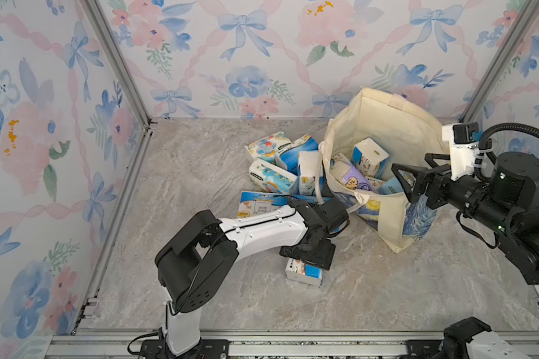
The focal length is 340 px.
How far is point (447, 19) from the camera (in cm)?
97.7
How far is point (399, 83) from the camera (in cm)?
115.4
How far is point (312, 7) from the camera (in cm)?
95.3
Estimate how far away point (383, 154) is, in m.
0.977
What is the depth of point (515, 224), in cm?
46.3
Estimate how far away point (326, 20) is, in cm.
98.2
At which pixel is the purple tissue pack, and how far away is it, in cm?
(356, 179), 81.9 cm
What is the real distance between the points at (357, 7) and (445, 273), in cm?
76.7
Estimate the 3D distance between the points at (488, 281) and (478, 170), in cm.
50.5
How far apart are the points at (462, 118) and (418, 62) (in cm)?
33.2
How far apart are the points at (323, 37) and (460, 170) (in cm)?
63.2
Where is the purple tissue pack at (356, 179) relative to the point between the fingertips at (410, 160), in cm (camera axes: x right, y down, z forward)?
-6.9, 5.0, 17.3
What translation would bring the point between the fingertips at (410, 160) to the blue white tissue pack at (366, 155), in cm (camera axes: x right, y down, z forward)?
-0.5, -1.0, 33.1
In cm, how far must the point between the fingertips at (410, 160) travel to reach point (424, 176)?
10.7
